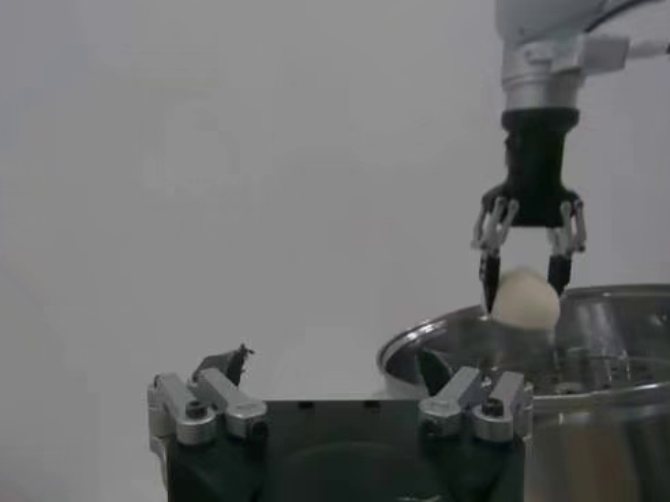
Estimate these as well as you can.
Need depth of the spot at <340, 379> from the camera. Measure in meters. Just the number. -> 0.714
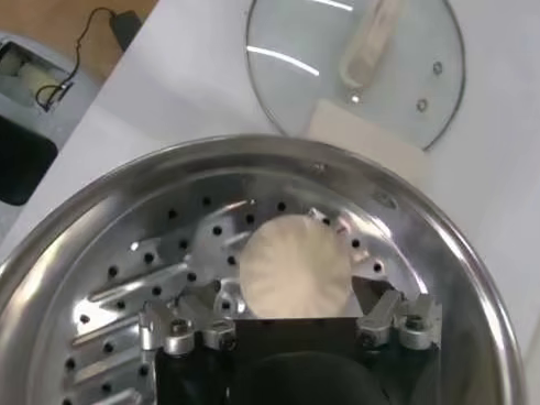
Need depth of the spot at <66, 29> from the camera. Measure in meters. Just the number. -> 1.130
